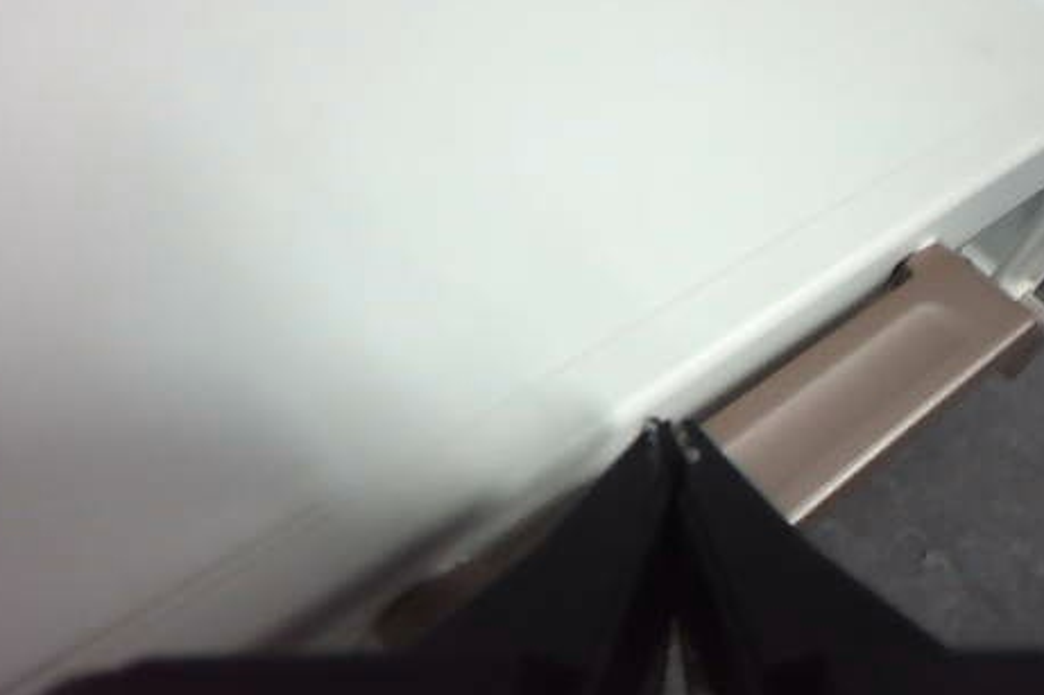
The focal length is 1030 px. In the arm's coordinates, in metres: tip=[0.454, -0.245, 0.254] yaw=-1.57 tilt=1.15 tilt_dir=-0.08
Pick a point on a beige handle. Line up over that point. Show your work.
Beige handle: at (904, 372)
Going straight down, the gripper lands at: (643, 596)
Error right in the picture ≈ 0.050 m
Error up in the picture ≈ 0.054 m
Picture right, in the arm's axes = (cos(yaw), sin(yaw)) = (cos(-1.57), sin(-1.57)) = (0.001, -1.000)
Picture up, in the arm's axes = (-sin(yaw), cos(yaw)) = (1.000, 0.001)
Move = error right × picture right + error up × picture up = 0.050 × (0.001, -1.000) + 0.054 × (1.000, 0.001) = (0.054, -0.050) m
Target = tip + move = (0.454, -0.245) + (0.054, -0.050) = (0.508, -0.295) m
Distance to move = √(0.054² + (-0.050)²) = 0.074 m
Lined up to begin with (within 0.02 m)? 0.074 ≥ 0.02, so no
